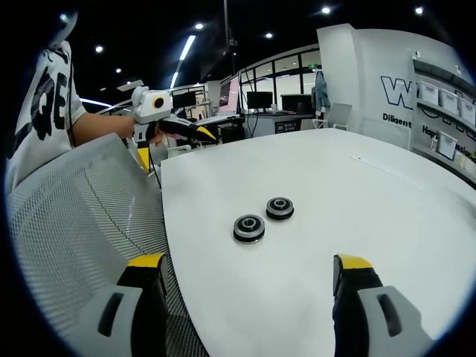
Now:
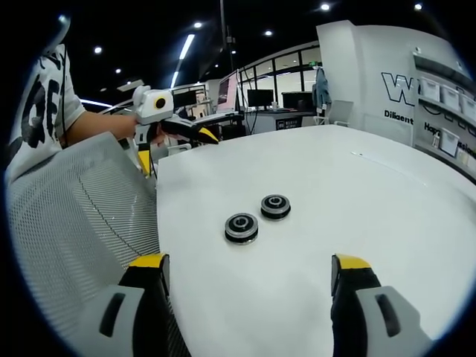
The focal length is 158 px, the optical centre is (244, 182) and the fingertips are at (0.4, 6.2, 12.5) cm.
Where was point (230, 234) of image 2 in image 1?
[238, 234]
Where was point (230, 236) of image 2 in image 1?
[239, 236]
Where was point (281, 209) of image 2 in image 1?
[285, 211]
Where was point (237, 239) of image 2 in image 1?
[245, 239]
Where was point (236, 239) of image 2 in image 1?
[244, 238]
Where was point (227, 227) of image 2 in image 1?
[236, 227]
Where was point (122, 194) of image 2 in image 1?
[127, 193]
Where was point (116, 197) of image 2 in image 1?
[122, 196]
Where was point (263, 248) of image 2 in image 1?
[268, 249]
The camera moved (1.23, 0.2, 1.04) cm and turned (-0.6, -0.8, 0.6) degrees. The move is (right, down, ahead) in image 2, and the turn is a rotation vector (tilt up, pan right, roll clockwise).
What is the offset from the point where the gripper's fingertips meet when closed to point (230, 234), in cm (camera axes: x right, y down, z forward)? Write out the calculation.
In image 1: (238, 234)
Lens distortion: small
Without the rotation = (238, 234) rotated by (0.6, 0.8, -0.6) degrees = (241, 232)
Shift in x = 241 - 230 = 11 px
Pixels from centre = 241 - 244 = -3 px
Depth = (focal length × move right - pixels from centre × move ahead) / shift = (158 × 1.23 - (-3) × 1.04) / 11 = (194.34 - (-3.12)) / 11 = 197.46 / 11 = 18.0 cm
Right of the camera ≈ -1.7 cm
Down from the camera ≈ 6.1 cm
From the fingertips = (right, down, depth) - fingertips = (-1.7, 6.1, 18.0) - (0.4, 6.2, 12.5) = (-2.1, -0.1, 5.5) cm
Would closing now pinch that exact spot? no
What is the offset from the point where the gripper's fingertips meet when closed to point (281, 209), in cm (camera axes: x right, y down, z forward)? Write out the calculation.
In image 1: (285, 211)
Lens distortion: small
Without the rotation = (285, 211) rotated by (0.6, 0.8, -0.6) degrees = (288, 209)
Shift in x = 288 - 281 = 7 px, too small to triangulate
Depth ≈ 21.3 cm
Right of the camera = (x - centre x) × depth / focal length = (281 - 244) × 21.3 / 158 = 5.0 cm
Down from the camera = (y - centre y) × depth / focal length = (209 - 182) × 21.3 / 158 = 3.6 cm
From the fingertips = (right, down, depth) - fingertips = (5.0, 3.6, 21.3) - (0.4, 6.2, 12.5) = (4.6, -2.6, 8.8) cm
Would closing now pinch that exact spot? no
